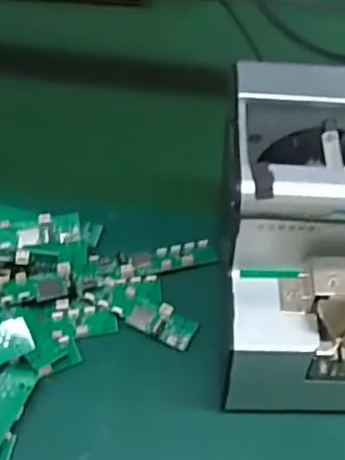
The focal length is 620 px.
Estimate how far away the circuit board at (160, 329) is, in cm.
43.4
